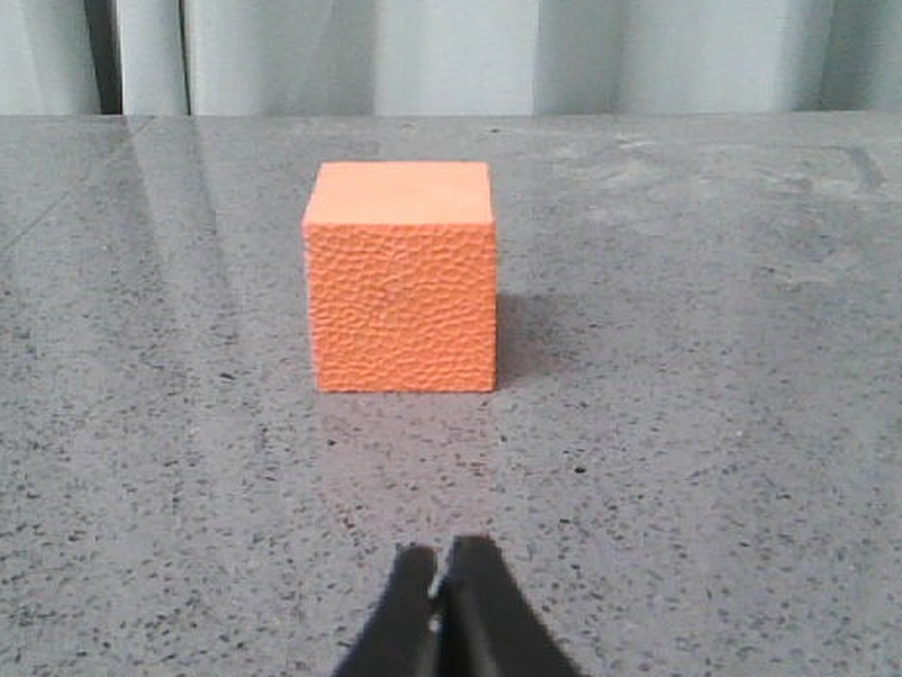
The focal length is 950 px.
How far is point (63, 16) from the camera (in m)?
0.62
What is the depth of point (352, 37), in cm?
63.4
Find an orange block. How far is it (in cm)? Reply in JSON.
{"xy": [401, 275], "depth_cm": 29.5}
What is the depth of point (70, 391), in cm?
31.7
